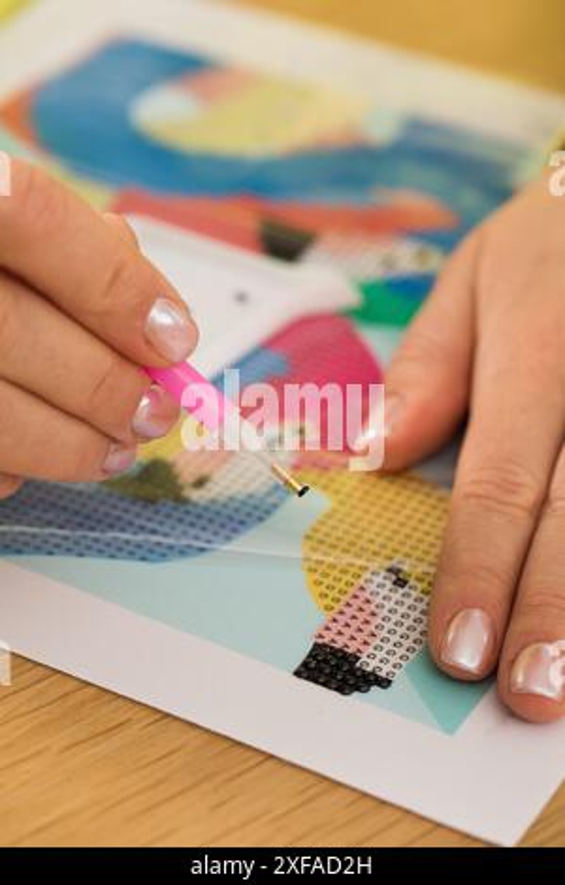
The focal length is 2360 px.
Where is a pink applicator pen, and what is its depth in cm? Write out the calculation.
Position in the image: (221, 417)
Opposite edges: (145, 368), (306, 492)
Apparent span = √((306 − 145)² + (492 − 368)²) = 203 px
Actual span ≈ 4.2 cm
Distance = focal length × actual span / apparent span = 2360 × 4.2 / 203 = 48.8 cm
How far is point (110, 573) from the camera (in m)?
0.504
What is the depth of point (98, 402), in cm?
49.0
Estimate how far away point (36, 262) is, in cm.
46.3
